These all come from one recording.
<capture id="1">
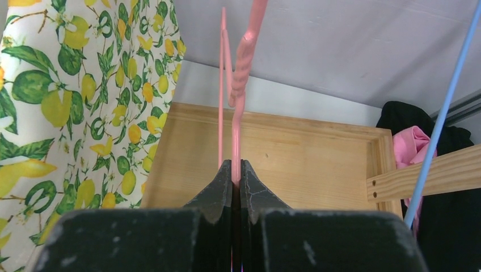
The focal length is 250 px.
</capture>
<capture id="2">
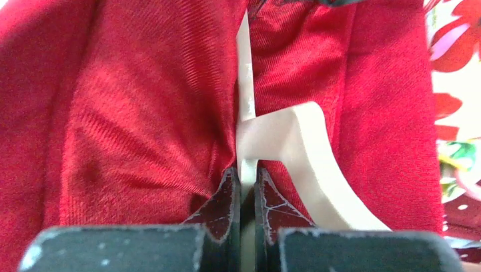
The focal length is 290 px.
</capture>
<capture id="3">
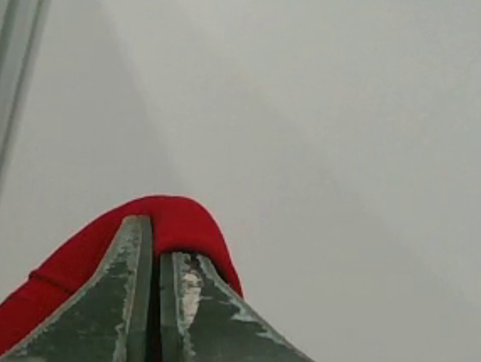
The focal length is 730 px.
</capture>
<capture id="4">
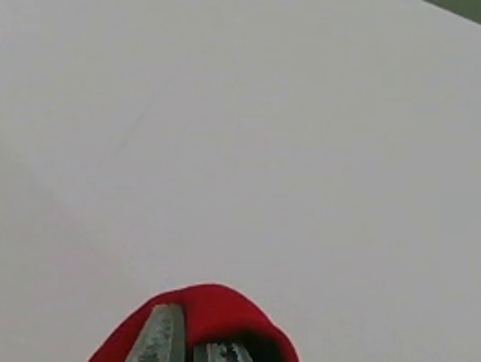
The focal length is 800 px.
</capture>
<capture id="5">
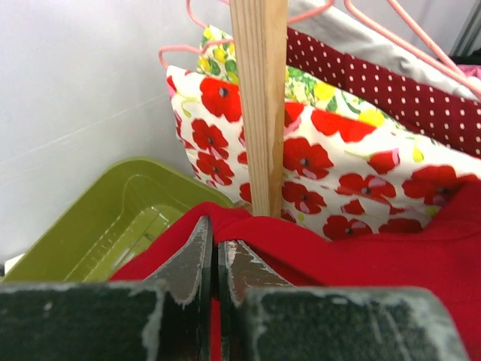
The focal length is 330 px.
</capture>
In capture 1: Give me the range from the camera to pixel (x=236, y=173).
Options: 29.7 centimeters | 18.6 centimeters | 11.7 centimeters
11.7 centimeters
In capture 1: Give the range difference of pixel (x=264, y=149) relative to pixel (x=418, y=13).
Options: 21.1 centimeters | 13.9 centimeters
13.9 centimeters
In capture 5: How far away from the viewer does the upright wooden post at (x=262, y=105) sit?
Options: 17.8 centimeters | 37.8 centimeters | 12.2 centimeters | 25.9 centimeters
25.9 centimeters
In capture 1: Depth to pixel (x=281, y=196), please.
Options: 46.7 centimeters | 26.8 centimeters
46.7 centimeters
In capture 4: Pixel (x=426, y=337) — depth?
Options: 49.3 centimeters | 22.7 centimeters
49.3 centimeters
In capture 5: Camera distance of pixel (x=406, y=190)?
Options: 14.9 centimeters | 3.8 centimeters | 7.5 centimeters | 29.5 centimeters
29.5 centimeters
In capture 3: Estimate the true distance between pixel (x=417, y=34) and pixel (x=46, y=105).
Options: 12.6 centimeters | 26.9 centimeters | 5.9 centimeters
26.9 centimeters
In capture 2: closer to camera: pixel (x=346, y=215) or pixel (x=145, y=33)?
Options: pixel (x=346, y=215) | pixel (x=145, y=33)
pixel (x=346, y=215)
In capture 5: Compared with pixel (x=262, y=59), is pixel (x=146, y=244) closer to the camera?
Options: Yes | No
No
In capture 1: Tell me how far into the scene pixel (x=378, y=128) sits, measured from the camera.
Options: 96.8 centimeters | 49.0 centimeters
49.0 centimeters
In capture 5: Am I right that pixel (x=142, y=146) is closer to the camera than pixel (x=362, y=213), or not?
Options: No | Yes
No
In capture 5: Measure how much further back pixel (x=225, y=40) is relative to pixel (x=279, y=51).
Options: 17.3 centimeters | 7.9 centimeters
17.3 centimeters
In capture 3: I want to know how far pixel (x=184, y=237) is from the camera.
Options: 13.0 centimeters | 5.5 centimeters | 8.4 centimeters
13.0 centimeters
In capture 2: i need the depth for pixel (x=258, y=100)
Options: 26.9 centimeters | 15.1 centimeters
15.1 centimeters
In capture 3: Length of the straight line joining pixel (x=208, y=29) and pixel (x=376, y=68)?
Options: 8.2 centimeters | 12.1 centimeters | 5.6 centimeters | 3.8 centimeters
12.1 centimeters
